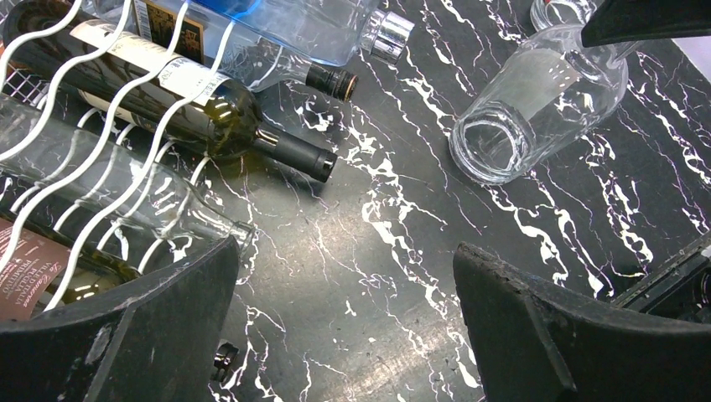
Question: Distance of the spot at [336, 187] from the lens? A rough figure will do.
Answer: Around 377 mm

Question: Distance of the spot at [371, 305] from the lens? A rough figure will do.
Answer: Around 346 mm

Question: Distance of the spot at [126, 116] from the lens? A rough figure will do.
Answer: Around 317 mm

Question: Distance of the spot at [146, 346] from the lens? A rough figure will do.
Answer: Around 83 mm

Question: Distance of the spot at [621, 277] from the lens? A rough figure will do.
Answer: Around 393 mm

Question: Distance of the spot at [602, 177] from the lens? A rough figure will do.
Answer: Around 429 mm

